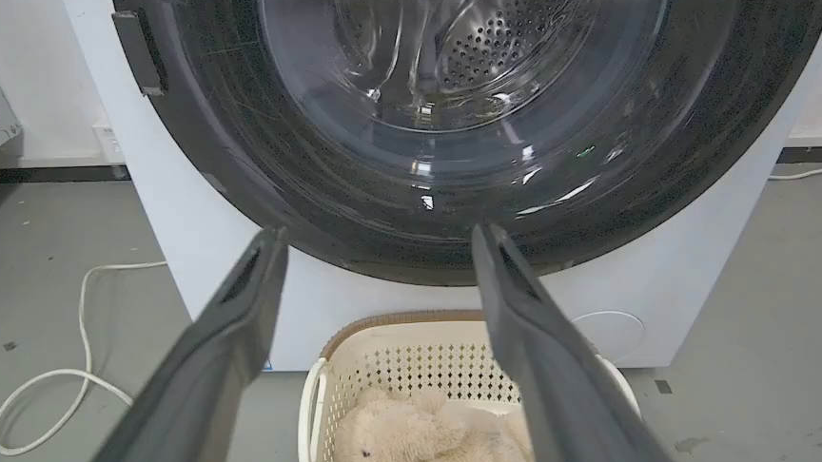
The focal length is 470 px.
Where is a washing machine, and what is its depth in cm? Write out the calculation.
Pixel: (437, 55)
Edge pixels: (112, 125), (791, 125)
Apparent size = 791 − 112 = 679 px
True size ≈ 59.0 cm
Distance from the camera = focal length × true size ÷ apparent size = 470 × 59.0 ÷ 679 = 40.8 cm
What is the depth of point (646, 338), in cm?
56.4
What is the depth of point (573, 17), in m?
0.380
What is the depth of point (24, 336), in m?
0.740
